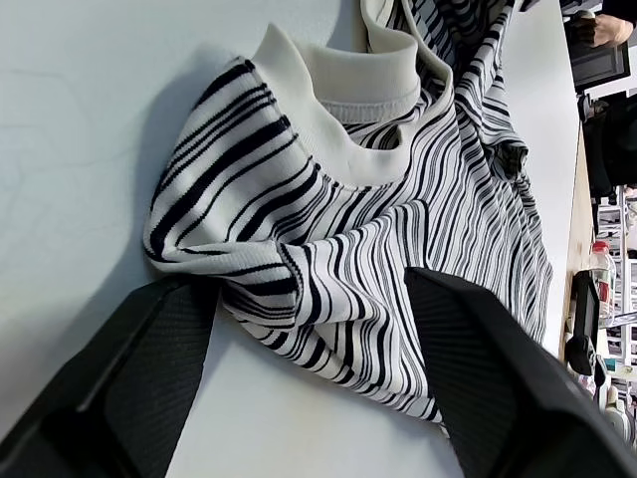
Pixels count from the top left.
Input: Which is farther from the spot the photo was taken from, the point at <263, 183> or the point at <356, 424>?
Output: My answer is the point at <356, 424>.
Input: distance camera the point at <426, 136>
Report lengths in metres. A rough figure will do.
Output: Close to 0.17 metres.
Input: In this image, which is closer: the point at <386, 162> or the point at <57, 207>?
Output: Going with the point at <57, 207>.
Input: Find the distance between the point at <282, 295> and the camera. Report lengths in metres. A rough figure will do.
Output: It's roughly 0.08 metres from the lens.
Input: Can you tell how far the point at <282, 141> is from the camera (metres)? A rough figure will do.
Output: Maybe 0.09 metres.
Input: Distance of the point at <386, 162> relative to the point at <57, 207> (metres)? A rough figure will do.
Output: About 0.12 metres apart.
